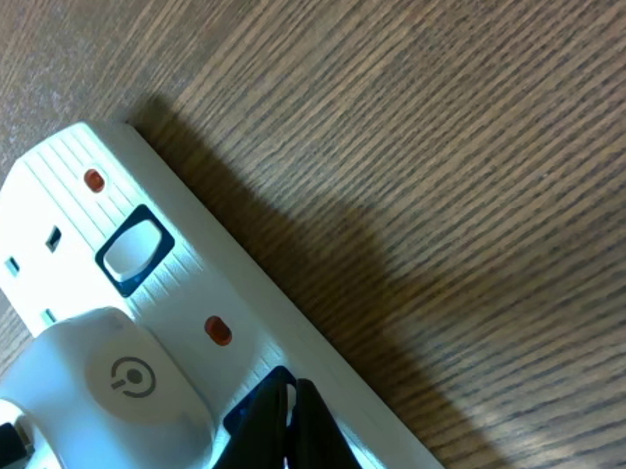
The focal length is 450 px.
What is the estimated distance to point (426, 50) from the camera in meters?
0.096

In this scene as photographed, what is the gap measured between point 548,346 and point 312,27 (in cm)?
8.7

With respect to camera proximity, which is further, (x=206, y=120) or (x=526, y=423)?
(x=206, y=120)

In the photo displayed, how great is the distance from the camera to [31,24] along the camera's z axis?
15.4 centimetres

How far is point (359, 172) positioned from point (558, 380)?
60mm

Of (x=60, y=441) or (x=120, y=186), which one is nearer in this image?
(x=60, y=441)

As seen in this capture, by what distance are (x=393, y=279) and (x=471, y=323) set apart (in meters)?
0.019

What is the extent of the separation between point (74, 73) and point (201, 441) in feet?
0.404

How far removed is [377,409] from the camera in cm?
10.7

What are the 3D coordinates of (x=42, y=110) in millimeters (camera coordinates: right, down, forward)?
(-97, -45, 157)

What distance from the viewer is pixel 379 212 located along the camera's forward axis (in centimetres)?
10.6

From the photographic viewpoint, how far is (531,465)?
99 mm

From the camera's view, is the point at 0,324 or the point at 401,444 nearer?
the point at 401,444

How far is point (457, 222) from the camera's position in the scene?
0.098m

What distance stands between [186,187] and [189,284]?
0.102 ft

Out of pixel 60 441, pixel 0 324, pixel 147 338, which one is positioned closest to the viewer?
pixel 60 441

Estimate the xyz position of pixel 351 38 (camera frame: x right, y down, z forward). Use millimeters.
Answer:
(9, -44, 103)

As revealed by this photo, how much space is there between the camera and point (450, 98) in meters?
0.095

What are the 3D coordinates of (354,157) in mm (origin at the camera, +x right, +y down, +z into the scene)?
(10, -18, 107)

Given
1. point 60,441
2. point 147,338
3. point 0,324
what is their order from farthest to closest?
point 0,324, point 147,338, point 60,441

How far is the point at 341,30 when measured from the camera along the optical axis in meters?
0.104

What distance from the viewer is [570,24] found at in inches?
3.32

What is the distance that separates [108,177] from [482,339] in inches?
3.93
